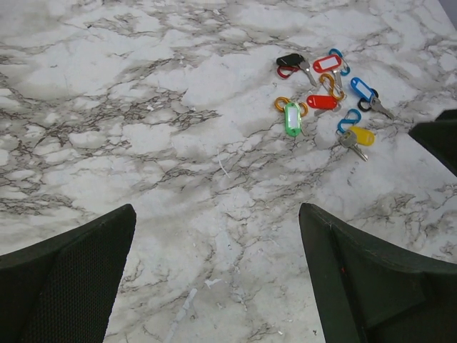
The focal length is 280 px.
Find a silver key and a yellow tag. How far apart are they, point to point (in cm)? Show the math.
Silver key: pixel (348, 139), depth ≈ 40.6 cm
Yellow tag: pixel (365, 137), depth ≈ 41.4 cm
Gap in the image plane ≈ 3.1 cm
Depth gap = 41.4 - 40.6 = 0.8 cm
Straight-line distance = sqrt(gap in the image plane^2 + depth gap^2) = sqrt(3.1^2 + 0.8^2) = 3.2 cm
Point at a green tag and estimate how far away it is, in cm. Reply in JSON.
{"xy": [293, 117], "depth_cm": 40.2}
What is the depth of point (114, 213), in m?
0.126
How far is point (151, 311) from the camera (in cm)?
28.2
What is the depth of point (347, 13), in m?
0.511
